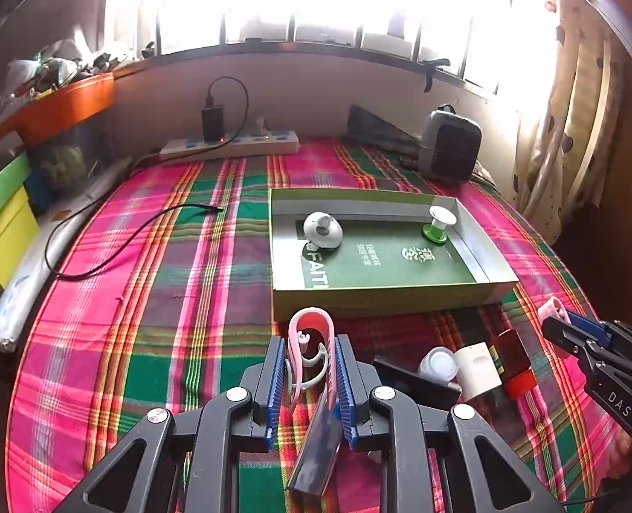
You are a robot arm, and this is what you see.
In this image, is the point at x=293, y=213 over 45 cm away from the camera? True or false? false
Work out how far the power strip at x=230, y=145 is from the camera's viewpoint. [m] It's about 0.418 m away.
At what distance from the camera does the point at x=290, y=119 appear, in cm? That's 50.6 cm.
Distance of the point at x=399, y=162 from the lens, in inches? 19.2 in, roughly.
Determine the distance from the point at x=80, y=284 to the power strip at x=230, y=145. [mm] About 331 mm, straight-line.
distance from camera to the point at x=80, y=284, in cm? Maybe 19.3 cm.
